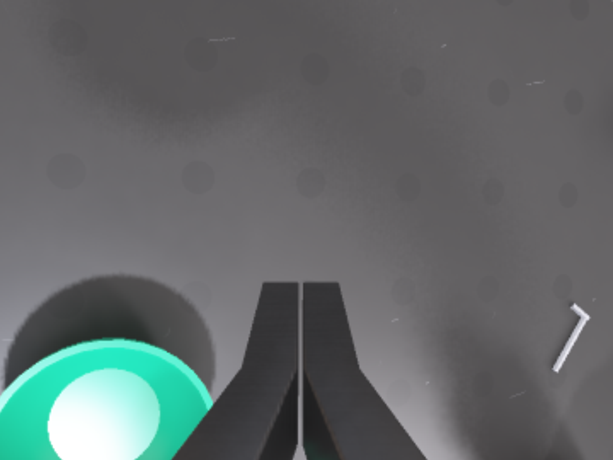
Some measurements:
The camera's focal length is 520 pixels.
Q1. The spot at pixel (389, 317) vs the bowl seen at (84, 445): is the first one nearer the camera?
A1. no

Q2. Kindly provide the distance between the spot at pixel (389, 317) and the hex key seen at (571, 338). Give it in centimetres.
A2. 13.3

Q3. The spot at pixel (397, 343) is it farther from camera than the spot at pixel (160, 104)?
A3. yes

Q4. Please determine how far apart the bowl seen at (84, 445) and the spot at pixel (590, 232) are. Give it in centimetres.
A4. 31.7

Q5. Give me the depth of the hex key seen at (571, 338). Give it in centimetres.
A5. 33.6

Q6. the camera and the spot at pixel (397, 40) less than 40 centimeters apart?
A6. yes

